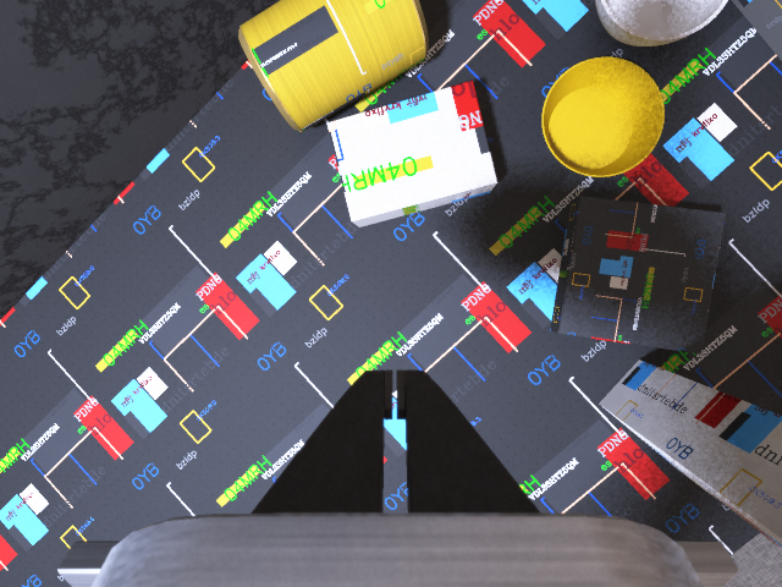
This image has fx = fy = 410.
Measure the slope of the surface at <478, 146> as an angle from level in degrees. 0
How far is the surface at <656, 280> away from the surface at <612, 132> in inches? 4.5
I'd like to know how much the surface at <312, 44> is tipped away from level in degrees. 21
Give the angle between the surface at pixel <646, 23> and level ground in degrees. 0
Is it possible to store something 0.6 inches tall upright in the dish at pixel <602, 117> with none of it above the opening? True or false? True
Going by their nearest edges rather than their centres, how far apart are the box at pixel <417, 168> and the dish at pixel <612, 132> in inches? 1.6
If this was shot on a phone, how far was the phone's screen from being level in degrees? 5
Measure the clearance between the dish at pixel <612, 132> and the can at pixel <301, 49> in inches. 3.5
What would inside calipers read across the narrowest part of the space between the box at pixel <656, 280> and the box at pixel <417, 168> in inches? 2.4
